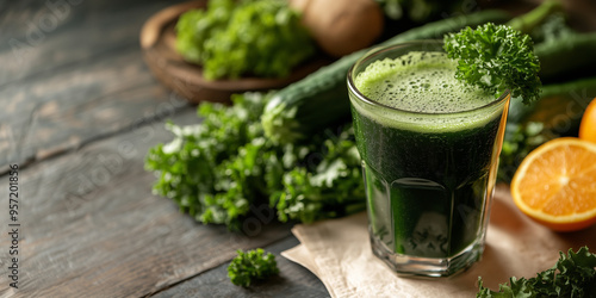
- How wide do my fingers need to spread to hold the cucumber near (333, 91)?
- From the image, the width of the cucumber near (333, 91) is estimated at 3.7 cm.
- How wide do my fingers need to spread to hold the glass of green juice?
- From the image, the width of the glass of green juice is estimated at 7.5 cm.
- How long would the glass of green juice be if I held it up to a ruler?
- A ruler laid along the glass of green juice would read about 12.6 cm.
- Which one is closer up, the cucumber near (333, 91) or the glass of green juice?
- Between the cucumber near (333, 91) and the glass of green juice, the one more in the foreground is the glass of green juice.
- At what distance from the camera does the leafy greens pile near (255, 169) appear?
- From where the picture was taken, the leafy greens pile near (255, 169) is about 56.9 cm away.
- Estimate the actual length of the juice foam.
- Tip to tip, the juice foam measures about 7.7 cm.
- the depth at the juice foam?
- The juice foam sits 46.9 cm from the camera.
